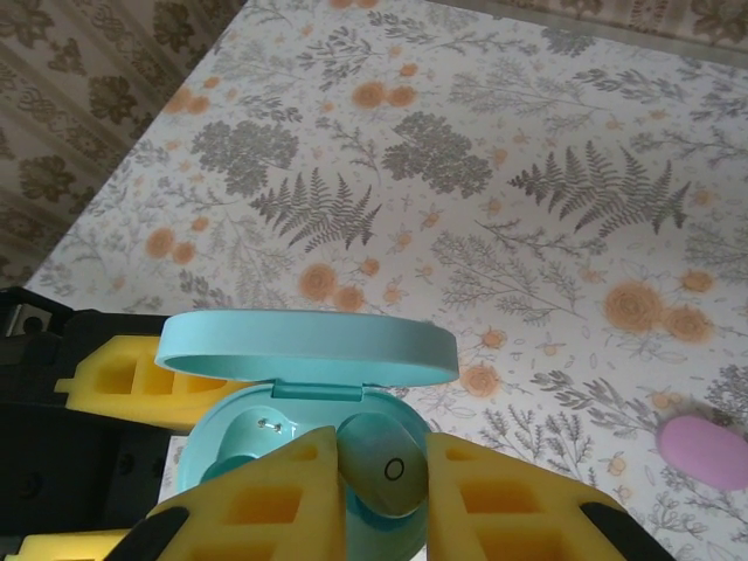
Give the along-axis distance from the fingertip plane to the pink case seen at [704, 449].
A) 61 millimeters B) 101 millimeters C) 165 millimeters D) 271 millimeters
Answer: C
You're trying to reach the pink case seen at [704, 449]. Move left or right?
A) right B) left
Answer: A
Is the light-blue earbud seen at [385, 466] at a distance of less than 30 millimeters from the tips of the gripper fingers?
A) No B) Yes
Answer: B
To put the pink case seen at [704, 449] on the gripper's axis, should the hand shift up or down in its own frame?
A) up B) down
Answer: B
